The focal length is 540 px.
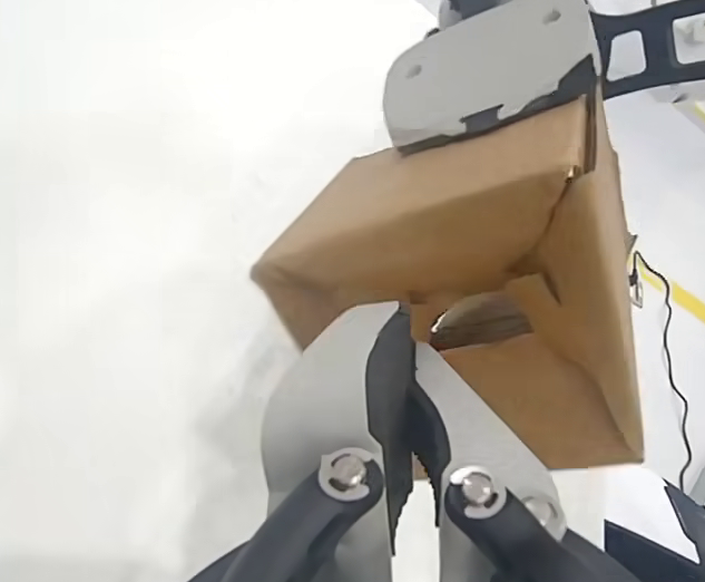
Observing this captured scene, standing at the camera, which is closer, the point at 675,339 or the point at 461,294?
the point at 461,294

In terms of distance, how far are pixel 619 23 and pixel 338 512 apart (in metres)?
0.24

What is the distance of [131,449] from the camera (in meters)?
0.23

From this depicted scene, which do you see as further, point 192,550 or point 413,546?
point 413,546

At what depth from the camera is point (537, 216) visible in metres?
0.11

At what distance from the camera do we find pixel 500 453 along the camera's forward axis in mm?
94

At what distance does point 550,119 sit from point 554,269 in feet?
0.12

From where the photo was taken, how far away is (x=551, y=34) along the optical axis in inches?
5.38

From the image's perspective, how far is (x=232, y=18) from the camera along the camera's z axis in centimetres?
41.4

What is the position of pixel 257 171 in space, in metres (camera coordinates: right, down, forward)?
(-0.058, -0.074, 0.352)

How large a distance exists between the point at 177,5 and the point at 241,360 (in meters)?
0.26

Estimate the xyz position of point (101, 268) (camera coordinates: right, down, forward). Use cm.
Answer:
(-11.9, -1.0, 27.0)

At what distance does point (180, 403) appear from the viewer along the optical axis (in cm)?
25.4

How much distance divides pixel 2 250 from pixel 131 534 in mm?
138

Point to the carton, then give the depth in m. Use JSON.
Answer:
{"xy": [446, 222], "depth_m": 0.123}

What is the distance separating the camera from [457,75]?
14.9 centimetres

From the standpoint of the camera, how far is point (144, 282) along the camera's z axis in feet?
0.91

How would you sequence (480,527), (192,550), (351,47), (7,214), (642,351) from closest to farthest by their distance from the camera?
(480,527), (192,550), (7,214), (351,47), (642,351)
